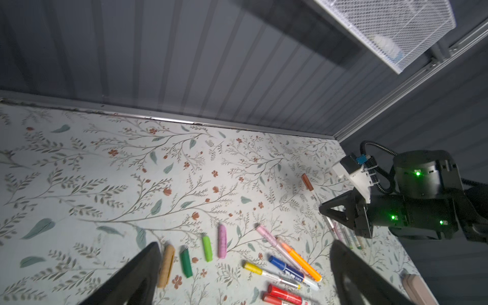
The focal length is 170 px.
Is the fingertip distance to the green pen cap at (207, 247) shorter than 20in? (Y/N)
Y
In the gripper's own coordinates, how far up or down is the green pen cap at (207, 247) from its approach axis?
down: 8.3in
